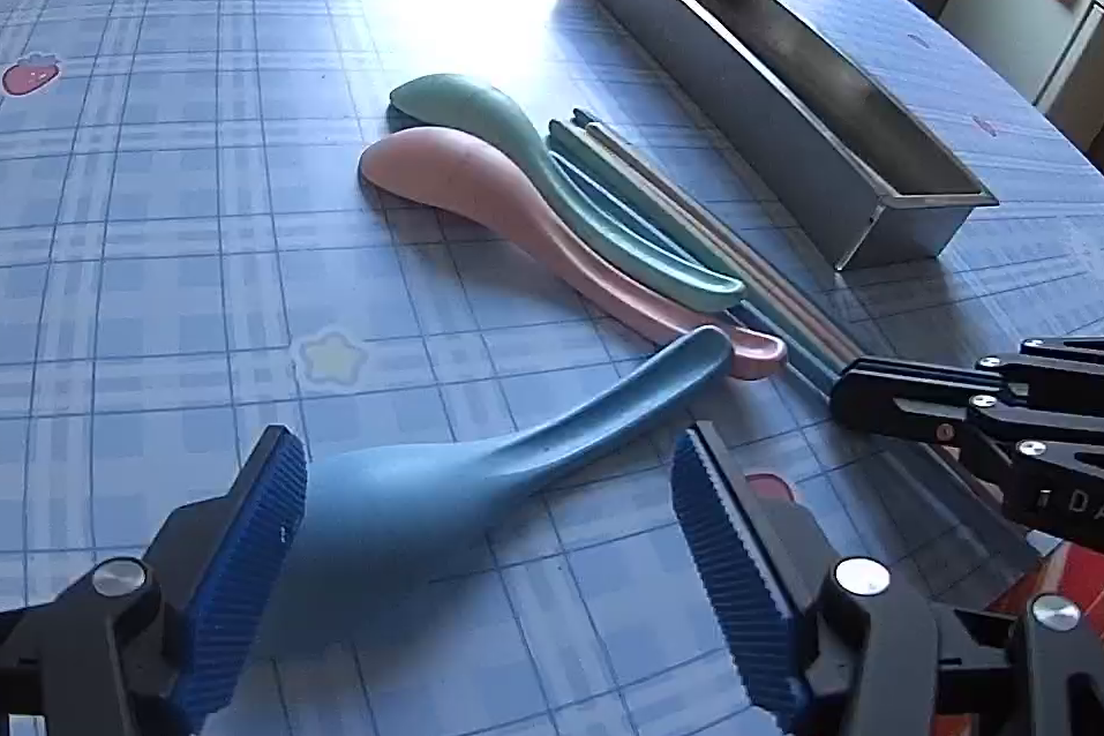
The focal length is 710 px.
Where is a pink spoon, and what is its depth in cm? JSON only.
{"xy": [430, 165], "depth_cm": 21.4}
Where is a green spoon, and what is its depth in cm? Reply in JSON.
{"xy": [456, 103], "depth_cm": 24.3}
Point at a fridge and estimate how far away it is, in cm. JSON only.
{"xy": [1071, 55], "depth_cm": 131.6}
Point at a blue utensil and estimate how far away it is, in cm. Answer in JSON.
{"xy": [385, 513], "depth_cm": 12.9}
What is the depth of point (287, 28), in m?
0.289
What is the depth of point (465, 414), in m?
0.173
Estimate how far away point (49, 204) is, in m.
0.186
